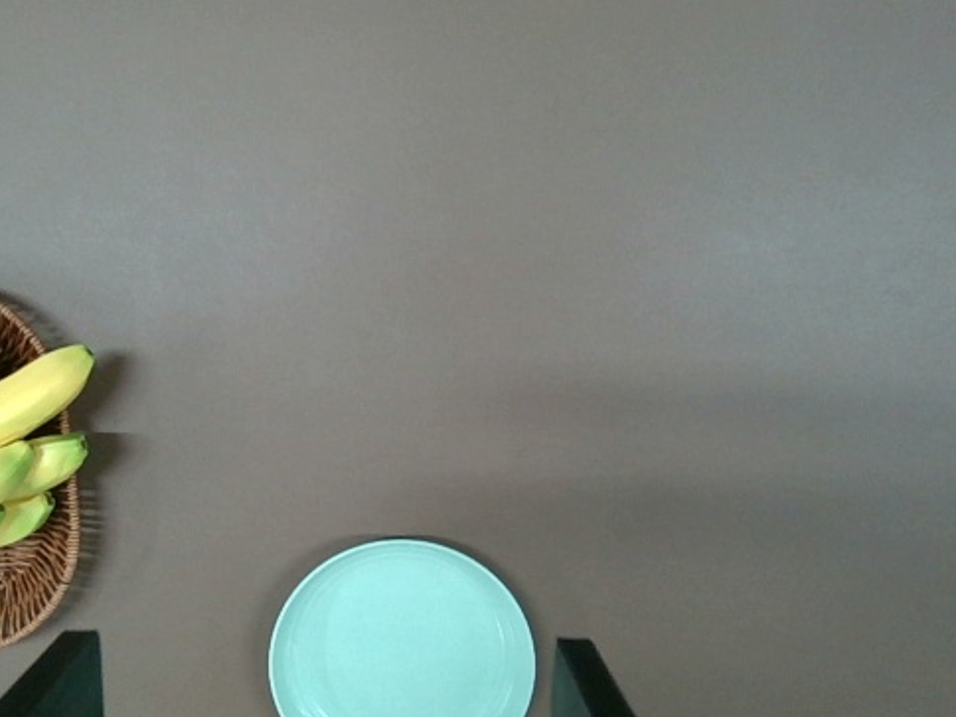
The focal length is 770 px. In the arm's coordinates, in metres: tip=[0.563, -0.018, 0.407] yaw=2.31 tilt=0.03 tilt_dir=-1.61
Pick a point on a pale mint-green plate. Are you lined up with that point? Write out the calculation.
Pale mint-green plate: at (399, 644)
Spot straight below the gripper: (375, 436)
Error right in the image ≈ 0.017 m
Error up in the image ≈ -0.163 m
Image right, in the arm's axes = (cos(yaw), sin(yaw)) = (cos(2.31), sin(2.31)) = (-0.674, 0.739)
Image up, in the arm's axes = (-sin(yaw), cos(yaw)) = (-0.739, -0.674)
Move = error right * image right + error up * image up = 0.017 * (-0.674, 0.739) + (-0.163) * (-0.739, -0.674) = (0.109, 0.122) m
New position = tip + move = (0.563, -0.018) + (0.109, 0.122) = (0.672, 0.104) m
Length of the move = sqrt(0.109^2 + 0.122^2) = 0.164 m
Lined up (within 0.02 m)? 0.164 >= 0.02, so no
